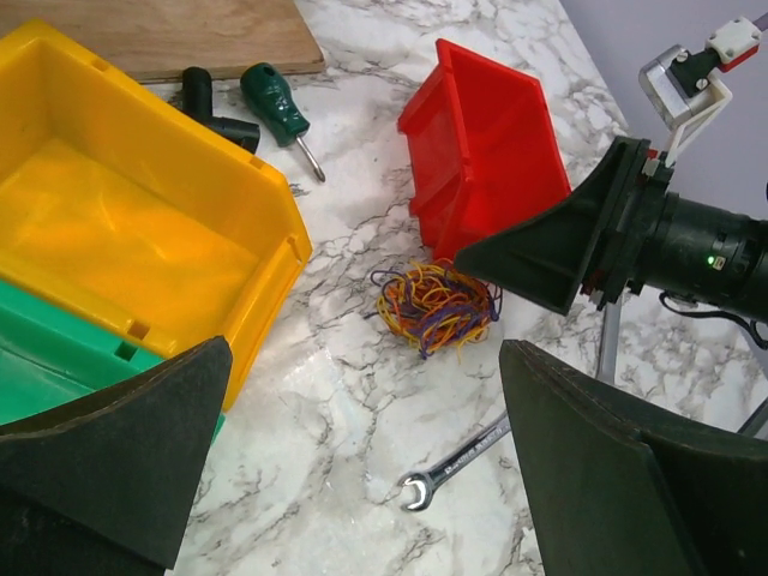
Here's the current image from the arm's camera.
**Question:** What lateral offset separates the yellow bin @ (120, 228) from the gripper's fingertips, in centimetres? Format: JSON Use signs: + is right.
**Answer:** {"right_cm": -15.6}

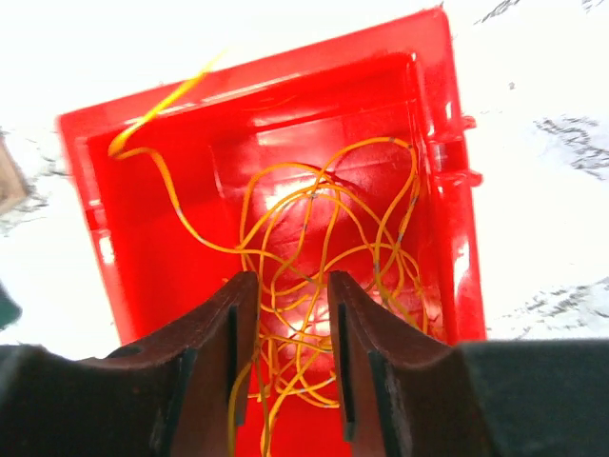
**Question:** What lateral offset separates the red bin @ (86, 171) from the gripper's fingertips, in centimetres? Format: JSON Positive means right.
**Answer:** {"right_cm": -6.4}

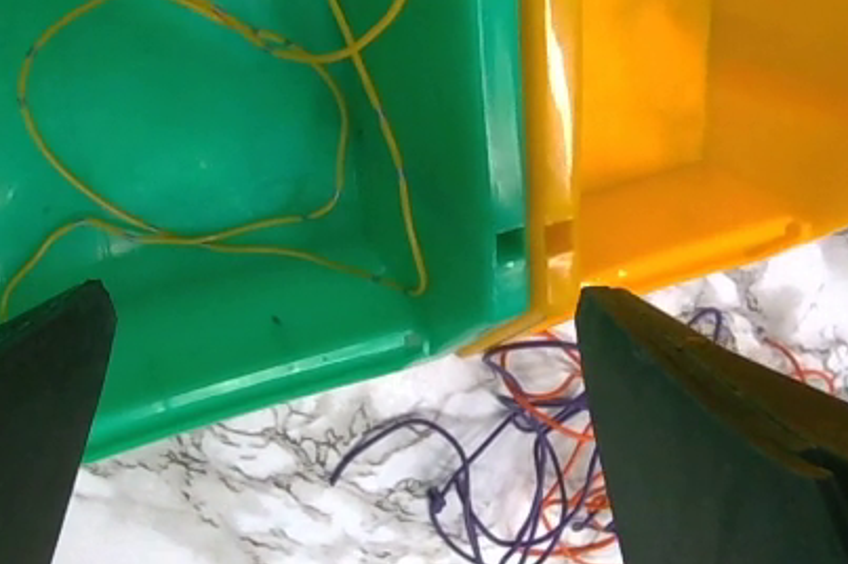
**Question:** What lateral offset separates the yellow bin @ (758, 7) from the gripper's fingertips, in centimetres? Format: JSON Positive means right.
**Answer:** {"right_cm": 11.8}

